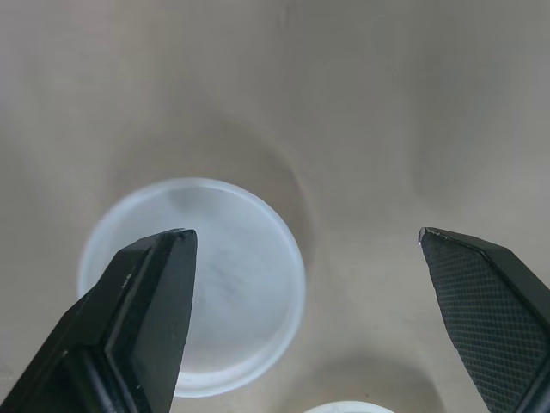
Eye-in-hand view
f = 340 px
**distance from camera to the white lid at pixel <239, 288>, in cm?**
Its depth is about 11.3 centimeters.

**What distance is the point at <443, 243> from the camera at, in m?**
It's roughly 0.090 meters from the lens.

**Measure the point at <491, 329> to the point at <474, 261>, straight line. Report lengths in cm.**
Approximately 1.4 centimeters.

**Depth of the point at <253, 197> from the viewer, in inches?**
Close to 4.5 inches.

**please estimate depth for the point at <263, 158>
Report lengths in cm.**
Close to 11.5 centimeters.

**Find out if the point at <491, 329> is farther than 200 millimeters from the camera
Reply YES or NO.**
NO

